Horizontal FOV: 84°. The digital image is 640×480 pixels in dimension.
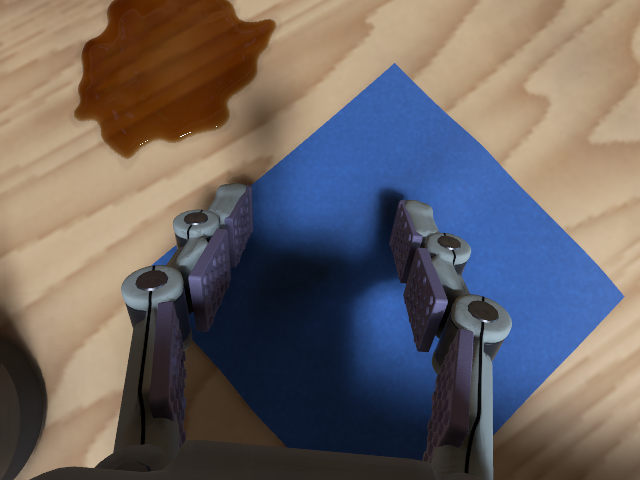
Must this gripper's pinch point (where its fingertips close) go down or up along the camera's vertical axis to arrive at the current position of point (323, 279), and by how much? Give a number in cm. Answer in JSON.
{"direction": "down", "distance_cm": 2.0}

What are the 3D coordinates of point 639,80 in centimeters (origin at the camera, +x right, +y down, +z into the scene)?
(17.3, -8.6, 19.3)

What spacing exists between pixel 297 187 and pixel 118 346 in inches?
4.45

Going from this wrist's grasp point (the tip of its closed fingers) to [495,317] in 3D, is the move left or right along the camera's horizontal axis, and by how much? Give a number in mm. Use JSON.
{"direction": "right", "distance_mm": 44}

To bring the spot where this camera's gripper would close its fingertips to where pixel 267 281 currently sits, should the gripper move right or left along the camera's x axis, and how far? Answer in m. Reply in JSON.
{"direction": "left", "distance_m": 0.026}

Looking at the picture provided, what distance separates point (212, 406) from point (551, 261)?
6.97 inches

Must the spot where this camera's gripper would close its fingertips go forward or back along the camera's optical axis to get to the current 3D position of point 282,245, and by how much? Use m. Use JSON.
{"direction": "forward", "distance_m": 0.034}

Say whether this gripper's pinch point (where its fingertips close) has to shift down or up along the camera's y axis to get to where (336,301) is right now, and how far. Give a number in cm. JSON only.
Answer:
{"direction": "down", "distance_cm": 3.1}

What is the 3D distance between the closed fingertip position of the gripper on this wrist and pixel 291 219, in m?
0.039

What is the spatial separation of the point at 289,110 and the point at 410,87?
0.065 meters

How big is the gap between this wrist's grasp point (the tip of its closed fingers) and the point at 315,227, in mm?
35

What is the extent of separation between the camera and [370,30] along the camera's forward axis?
0.193 meters

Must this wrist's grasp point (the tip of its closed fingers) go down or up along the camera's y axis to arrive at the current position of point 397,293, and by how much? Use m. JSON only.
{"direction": "down", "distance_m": 0.028}

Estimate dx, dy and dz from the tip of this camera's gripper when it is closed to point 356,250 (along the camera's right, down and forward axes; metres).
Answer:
(0.016, 0.007, 0.027)

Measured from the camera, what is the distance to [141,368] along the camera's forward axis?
0.240 ft

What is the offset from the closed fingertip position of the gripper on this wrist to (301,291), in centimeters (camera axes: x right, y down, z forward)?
(-0.9, 2.6, 2.6)

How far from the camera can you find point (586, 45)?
19.5 centimetres

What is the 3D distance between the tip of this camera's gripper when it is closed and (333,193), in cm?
4.4

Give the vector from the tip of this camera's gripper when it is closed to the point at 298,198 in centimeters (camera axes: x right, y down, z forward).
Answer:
(-1.1, -1.9, 3.7)

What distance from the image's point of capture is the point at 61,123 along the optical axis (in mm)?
181
